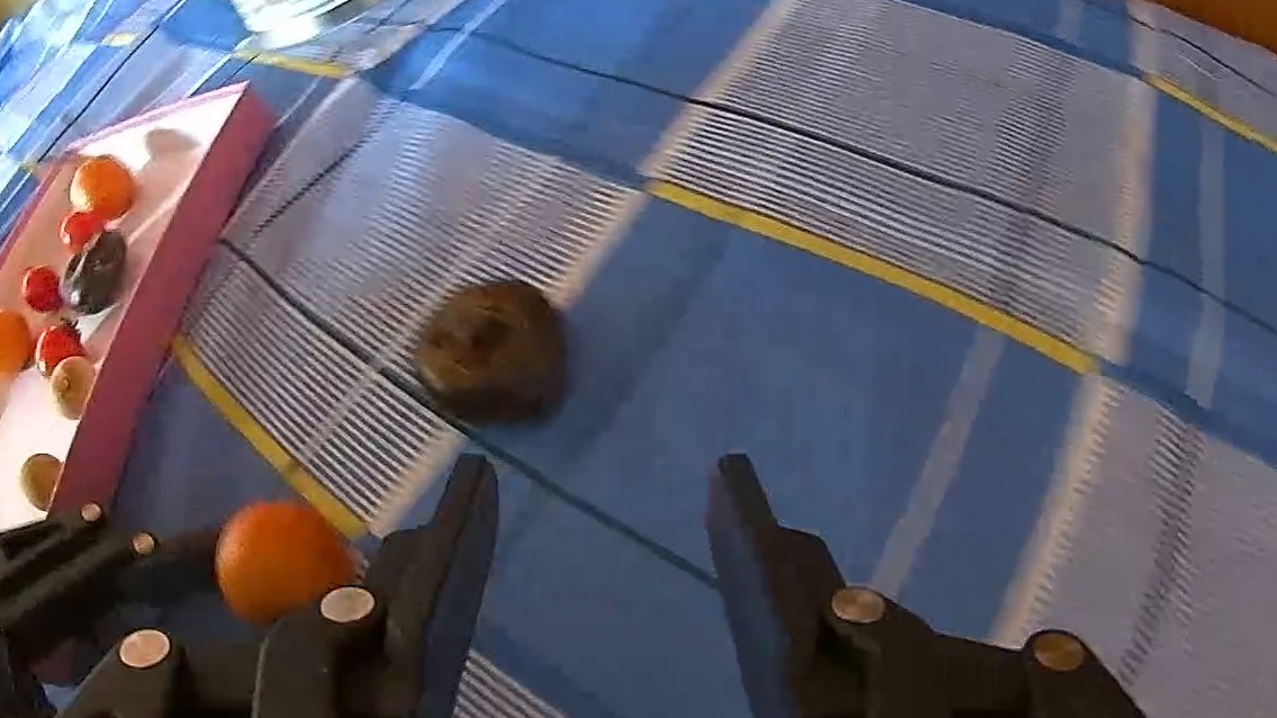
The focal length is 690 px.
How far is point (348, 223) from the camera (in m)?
0.271
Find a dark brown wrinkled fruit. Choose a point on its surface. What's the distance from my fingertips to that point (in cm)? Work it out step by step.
Where the fingertips would meet: at (607, 477), depth ≈ 12.9 cm
Dark brown wrinkled fruit: at (493, 343), depth ≈ 19.5 cm
Ahead = object depth − fingertip depth = 19.5 − 12.9 = 6.6 cm
Right of the fingertips ≈ -3.2 cm
Down from the fingertips ≈ -2.0 cm
Straight-line distance = √(ahead² + right² + down²) = √(6.6² + (-3.2)² + (-2.0)²) = 7.6 cm
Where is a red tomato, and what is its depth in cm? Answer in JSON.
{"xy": [43, 297], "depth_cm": 28.6}
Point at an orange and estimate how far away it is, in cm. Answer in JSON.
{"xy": [280, 556], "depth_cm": 16.0}
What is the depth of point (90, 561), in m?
0.155
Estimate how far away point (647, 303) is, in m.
0.222
